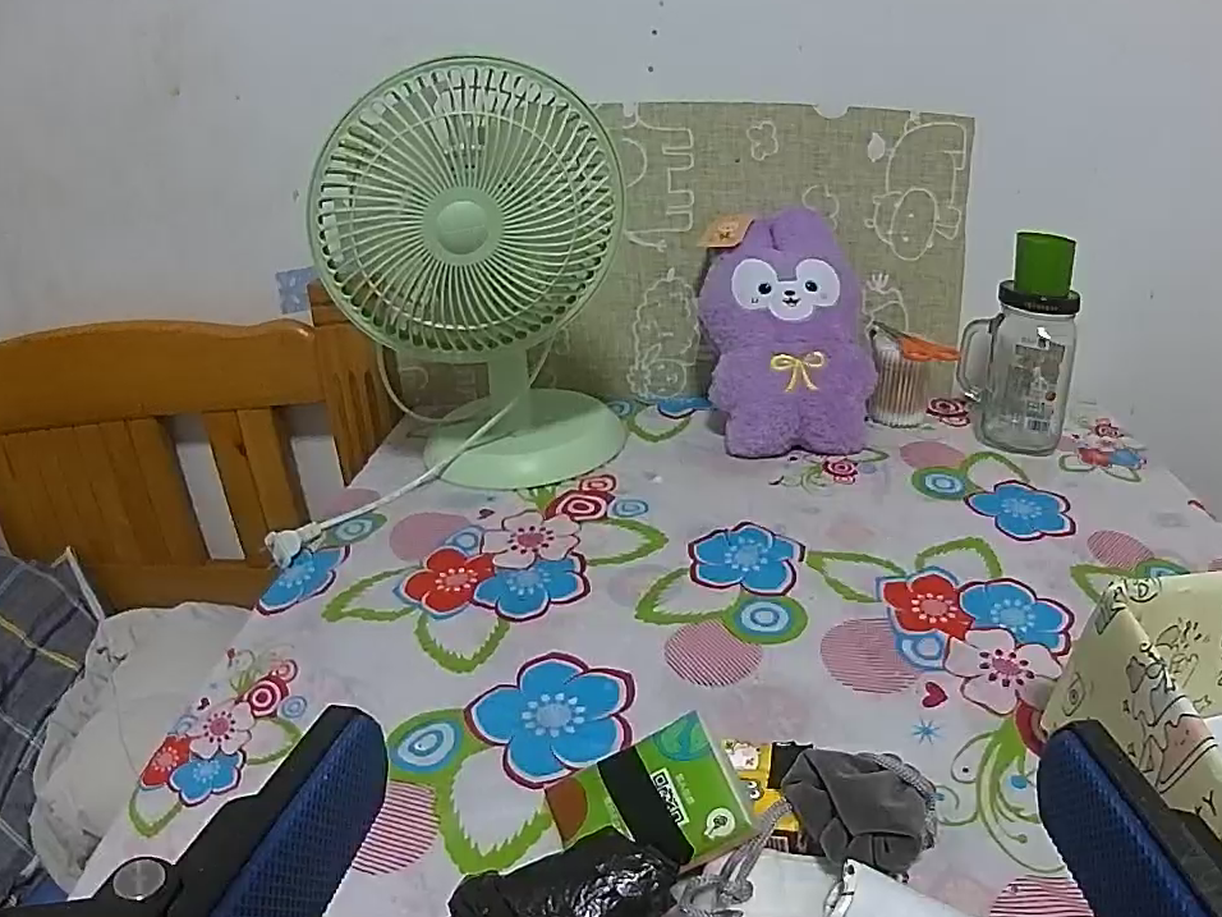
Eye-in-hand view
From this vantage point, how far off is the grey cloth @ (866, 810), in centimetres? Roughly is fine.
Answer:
27 cm
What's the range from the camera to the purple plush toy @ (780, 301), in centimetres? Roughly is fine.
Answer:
63 cm
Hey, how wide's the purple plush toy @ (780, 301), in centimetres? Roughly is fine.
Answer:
13 cm
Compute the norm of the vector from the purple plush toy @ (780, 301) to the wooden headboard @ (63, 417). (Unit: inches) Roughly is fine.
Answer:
33 in
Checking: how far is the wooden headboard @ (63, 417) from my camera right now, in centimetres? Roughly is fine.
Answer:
70 cm
